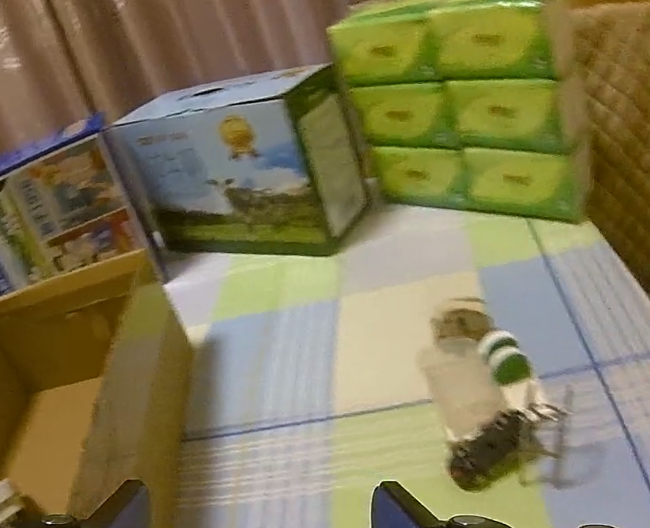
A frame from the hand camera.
Along the camera's viewing axis, pixel 323,465 is 43.3 centimetres out.
The camera sees pixel 273,41 at a depth of 152.9 centimetres.
The estimated depth of pixel 451,127 from the camera is 65.4 centimetres.
Relative to the camera, pixel 403,476 sits at a depth of 40.6 centimetres.
